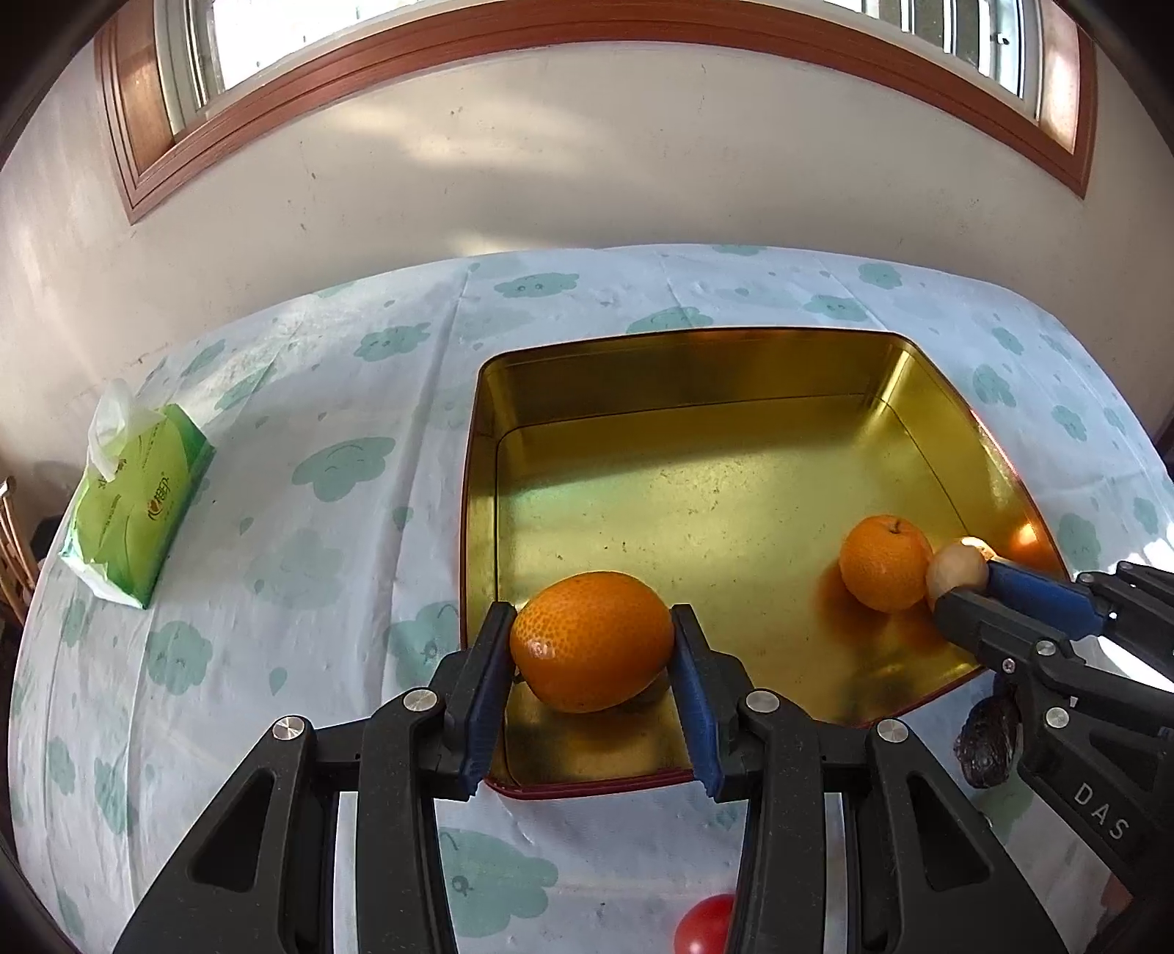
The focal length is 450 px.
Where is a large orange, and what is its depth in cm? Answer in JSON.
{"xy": [591, 643], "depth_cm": 9.6}
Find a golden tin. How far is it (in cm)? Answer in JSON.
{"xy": [698, 368], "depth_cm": 21.4}
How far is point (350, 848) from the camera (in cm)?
11.4
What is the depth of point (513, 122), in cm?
36.3
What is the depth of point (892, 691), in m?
0.14
